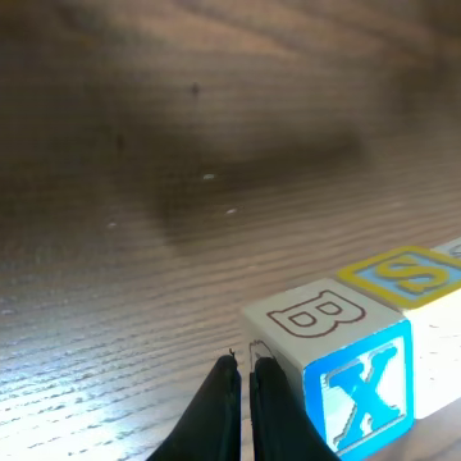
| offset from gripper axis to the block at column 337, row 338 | right 20 millimetres; up 13 millimetres |
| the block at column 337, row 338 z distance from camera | 88 millimetres |
